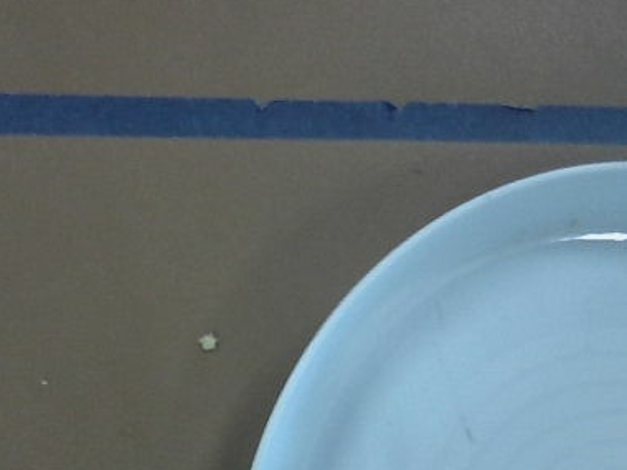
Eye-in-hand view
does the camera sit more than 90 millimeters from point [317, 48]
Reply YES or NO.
YES
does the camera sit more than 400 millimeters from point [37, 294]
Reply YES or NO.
NO
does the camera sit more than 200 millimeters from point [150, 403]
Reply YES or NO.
NO
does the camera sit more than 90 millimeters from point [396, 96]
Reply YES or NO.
YES
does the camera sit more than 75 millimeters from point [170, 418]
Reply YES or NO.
YES
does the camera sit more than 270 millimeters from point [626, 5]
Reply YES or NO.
NO
